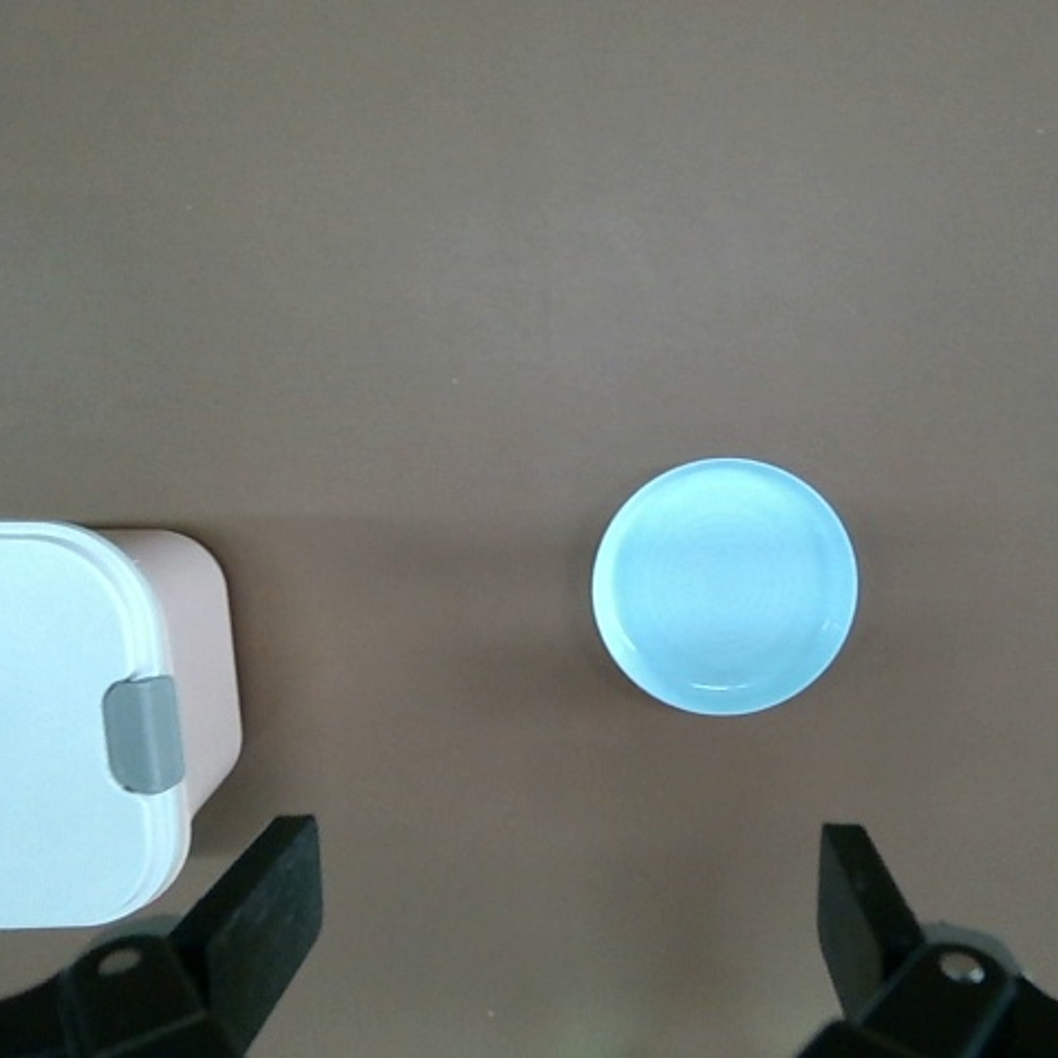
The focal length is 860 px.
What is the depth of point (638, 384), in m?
0.59
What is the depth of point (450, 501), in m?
0.60
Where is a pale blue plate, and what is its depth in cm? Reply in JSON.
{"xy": [724, 567], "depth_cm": 61.1}
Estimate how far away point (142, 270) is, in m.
0.58
